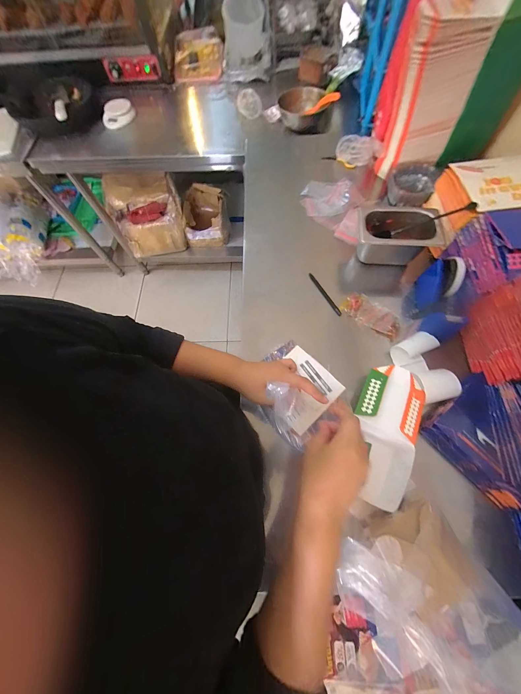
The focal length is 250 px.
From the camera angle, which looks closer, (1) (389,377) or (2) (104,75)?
(1) (389,377)

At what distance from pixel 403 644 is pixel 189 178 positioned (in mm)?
2264

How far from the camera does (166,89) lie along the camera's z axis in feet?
3.947

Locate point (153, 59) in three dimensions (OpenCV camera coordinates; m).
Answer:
(-0.453, -1.219, 1.041)

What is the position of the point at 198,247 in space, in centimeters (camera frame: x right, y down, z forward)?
(-39.4, -63.0, 155.9)

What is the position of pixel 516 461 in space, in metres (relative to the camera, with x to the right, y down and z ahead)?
(0.420, 0.187, 0.404)

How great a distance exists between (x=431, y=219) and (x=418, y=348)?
0.282 metres

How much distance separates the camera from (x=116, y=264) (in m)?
1.728

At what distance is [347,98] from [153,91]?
0.862 m

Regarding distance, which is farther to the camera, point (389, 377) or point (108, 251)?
point (108, 251)

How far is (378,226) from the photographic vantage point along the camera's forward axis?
1.940 feet

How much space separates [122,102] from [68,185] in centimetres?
119.8

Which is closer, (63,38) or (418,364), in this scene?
(418,364)

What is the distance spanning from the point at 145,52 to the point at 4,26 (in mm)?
794

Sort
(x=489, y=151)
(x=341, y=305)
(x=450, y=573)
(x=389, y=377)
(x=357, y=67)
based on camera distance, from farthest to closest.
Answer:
(x=357, y=67)
(x=489, y=151)
(x=341, y=305)
(x=389, y=377)
(x=450, y=573)

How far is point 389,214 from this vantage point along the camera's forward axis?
56.7 centimetres

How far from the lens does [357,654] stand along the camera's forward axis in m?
0.371

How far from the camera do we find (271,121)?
3.218ft

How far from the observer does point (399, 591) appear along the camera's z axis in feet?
1.071

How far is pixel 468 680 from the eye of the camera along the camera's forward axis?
34.2cm

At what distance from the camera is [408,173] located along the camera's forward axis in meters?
0.670

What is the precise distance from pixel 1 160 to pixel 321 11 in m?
1.505

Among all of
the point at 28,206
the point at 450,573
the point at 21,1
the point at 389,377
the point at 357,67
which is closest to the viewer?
the point at 450,573
